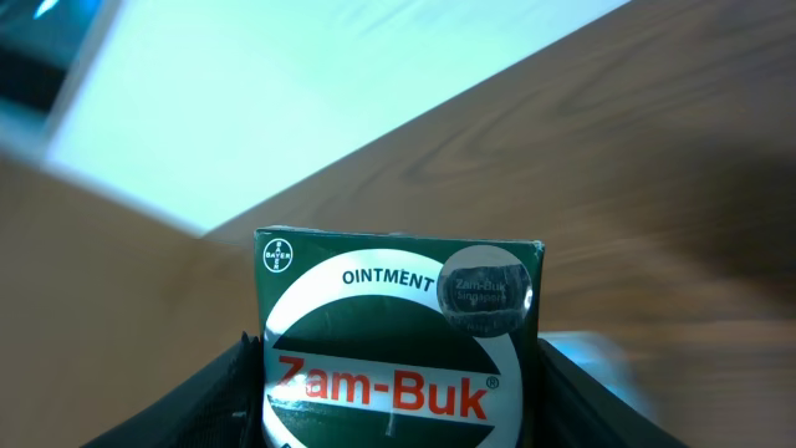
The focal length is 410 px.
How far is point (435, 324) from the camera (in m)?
0.078
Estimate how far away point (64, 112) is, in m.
0.655
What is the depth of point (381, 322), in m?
0.080
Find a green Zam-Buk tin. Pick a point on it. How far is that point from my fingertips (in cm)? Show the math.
Where the fingertips would meet: pixel (393, 370), depth: about 9.5 cm
Green Zam-Buk tin: pixel (399, 312), depth: about 8.0 cm
Forward = object depth - fingertip depth = 8.0 - 9.5 = -1.5 cm
Right of the fingertips: about 0.1 cm
Down from the fingertips: about -1.7 cm
Distance = sqrt(forward^2 + right^2 + down^2) = sqrt((-1.5)^2 + 0.1^2 + (-1.7)^2) = 2.3 cm
